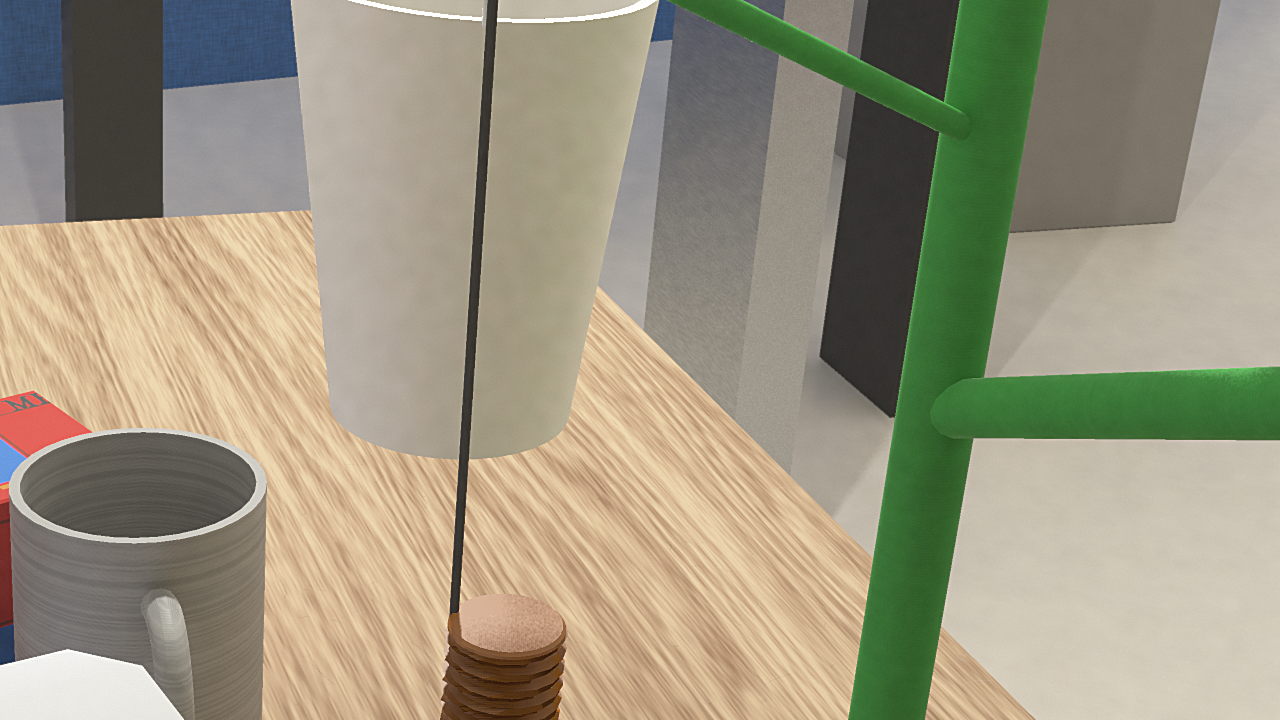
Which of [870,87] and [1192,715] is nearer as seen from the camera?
[870,87]

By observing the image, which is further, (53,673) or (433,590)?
(433,590)

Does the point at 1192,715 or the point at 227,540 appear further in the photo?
the point at 1192,715

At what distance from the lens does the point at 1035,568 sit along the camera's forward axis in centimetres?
217.5

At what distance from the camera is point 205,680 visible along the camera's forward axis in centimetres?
57.8

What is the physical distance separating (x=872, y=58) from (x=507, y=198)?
2.05 m

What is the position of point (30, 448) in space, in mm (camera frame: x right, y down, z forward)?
(-193, 28, 646)

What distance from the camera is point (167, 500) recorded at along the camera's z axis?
62.2 cm

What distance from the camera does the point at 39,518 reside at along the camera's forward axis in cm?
55.8

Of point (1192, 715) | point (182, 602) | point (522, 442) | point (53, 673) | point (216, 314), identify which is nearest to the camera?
point (53, 673)

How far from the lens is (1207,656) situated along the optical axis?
2.04 m

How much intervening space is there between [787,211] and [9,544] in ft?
4.28

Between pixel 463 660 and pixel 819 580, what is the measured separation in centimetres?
46.2

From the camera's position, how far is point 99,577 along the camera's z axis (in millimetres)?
554

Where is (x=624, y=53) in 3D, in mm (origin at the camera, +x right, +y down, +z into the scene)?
(-3, -69, 459)

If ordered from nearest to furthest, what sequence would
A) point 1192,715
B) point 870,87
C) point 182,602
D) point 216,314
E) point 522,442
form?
1. point 870,87
2. point 522,442
3. point 182,602
4. point 216,314
5. point 1192,715

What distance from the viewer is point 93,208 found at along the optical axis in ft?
7.87

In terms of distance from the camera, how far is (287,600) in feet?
2.39

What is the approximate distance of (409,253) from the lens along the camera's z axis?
1.523ft

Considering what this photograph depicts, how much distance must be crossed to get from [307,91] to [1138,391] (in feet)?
0.69

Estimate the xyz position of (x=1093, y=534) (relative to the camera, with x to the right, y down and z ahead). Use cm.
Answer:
(50.3, 19.3, 226.1)

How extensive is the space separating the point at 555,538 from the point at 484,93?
50.4cm

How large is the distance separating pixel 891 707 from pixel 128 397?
51.6cm
